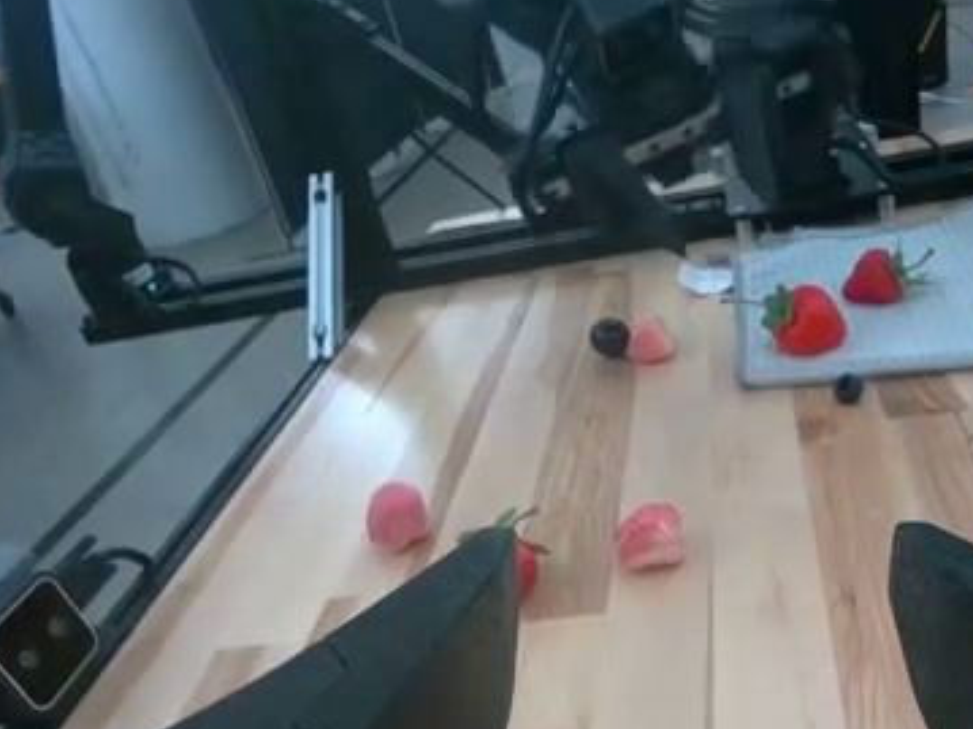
How much approach distance remains between the fingertips and the dark berry at (611, 334)?
Answer:
About 42.9 centimetres.
Would the gripper have to move left or right to meet the dark berry at (611, 334)?
Answer:
Left.
In which lateral direction, left or right, does the small red strawberry at (882, 277) sit relative to the gripper?
Answer:
Right.
Distance from the jaw tips to the small red strawberry at (882, 277) along the approach axis?
Answer:
About 41.1 centimetres.
